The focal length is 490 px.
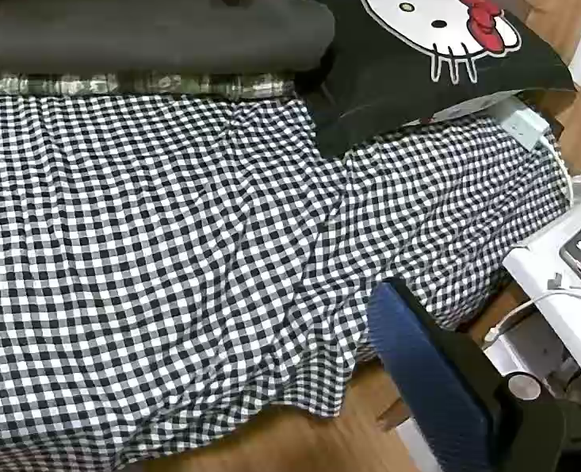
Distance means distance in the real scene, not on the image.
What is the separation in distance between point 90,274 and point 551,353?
0.573 meters

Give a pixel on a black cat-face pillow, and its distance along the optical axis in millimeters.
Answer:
(438, 40), 547 millimeters

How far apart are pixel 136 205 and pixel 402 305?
1.184ft

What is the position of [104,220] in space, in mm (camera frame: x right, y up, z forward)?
(-164, 12, 421)

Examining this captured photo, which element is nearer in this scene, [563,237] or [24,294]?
[24,294]

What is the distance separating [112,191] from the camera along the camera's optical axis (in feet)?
1.441

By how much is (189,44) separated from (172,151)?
0.427 feet

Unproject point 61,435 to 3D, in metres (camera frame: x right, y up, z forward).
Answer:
(-0.172, -0.168, 0.351)

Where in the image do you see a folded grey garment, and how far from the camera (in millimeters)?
(113, 24), 505 millimeters

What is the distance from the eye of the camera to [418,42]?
547 millimetres

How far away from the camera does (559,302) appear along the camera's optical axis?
0.434 meters

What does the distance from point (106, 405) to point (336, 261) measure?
0.239m

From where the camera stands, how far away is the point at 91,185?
438mm

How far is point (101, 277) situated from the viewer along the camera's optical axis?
397mm

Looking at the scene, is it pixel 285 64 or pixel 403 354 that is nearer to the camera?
pixel 403 354

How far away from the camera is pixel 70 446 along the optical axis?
361 mm

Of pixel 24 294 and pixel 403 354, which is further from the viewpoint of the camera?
pixel 24 294

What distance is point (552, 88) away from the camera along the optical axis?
614mm

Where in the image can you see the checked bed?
[89, 207]

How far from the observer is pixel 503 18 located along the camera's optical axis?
598mm
